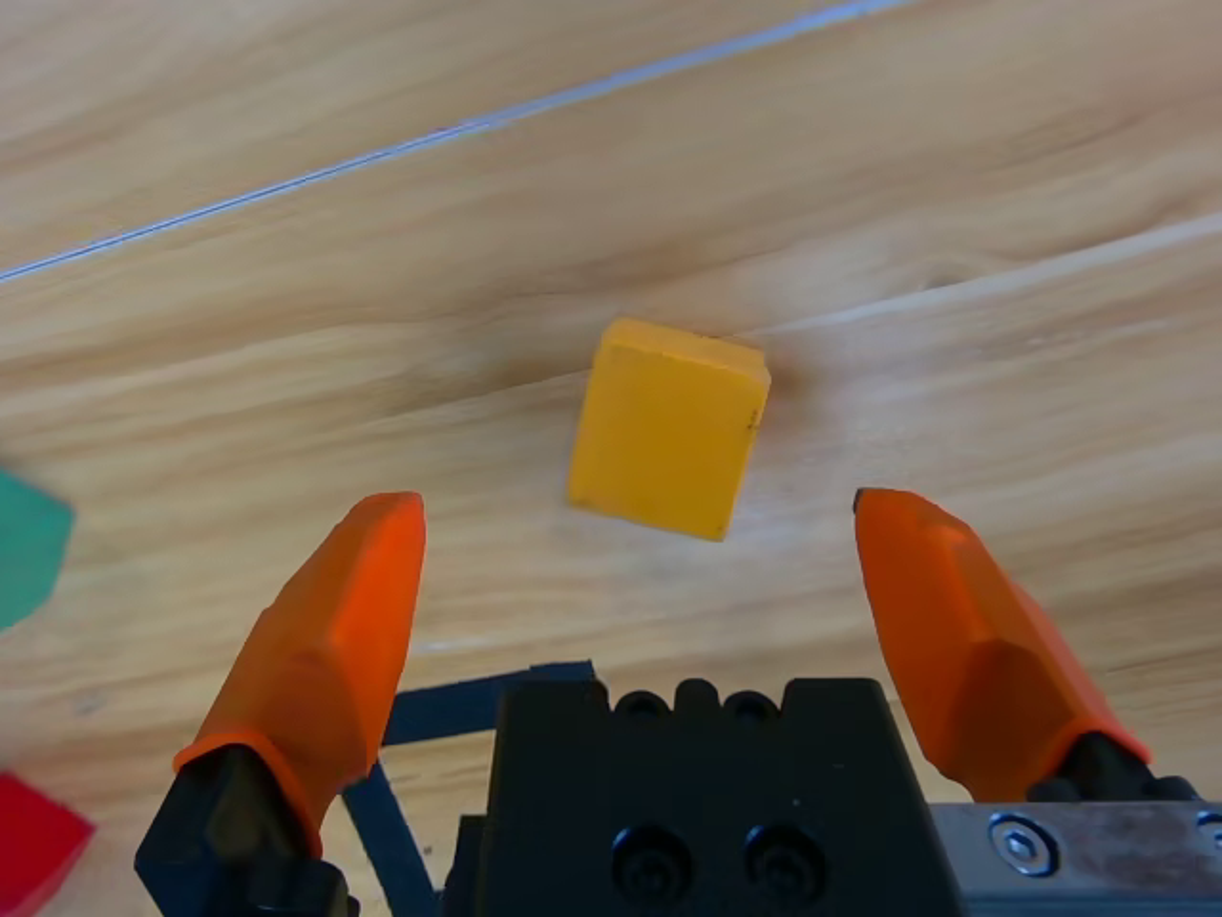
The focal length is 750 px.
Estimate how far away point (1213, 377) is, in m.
0.186
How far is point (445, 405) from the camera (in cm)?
21.0
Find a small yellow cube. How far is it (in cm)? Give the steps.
Position in the image: (667, 428)
Opposite edges: (583, 407), (752, 448)
Size in the image = √((752 − 583)² + (448 − 407)²) = 174 px
Physical size ≈ 3.8 cm
Depth = focal length × physical size ÷ size in the image = 750 × 3.8 ÷ 174 = 16.4 cm
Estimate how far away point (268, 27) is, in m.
0.183
